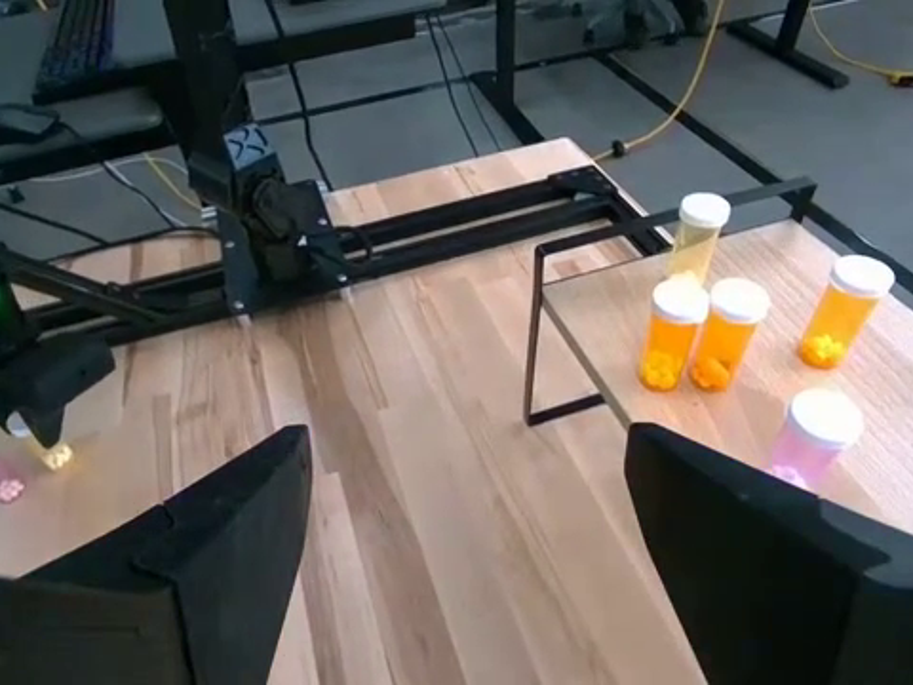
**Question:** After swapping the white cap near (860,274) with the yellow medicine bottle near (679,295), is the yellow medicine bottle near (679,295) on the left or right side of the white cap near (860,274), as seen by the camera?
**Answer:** right

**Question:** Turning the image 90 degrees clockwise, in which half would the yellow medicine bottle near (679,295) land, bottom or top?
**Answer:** bottom

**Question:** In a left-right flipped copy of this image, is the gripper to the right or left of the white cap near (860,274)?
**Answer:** right

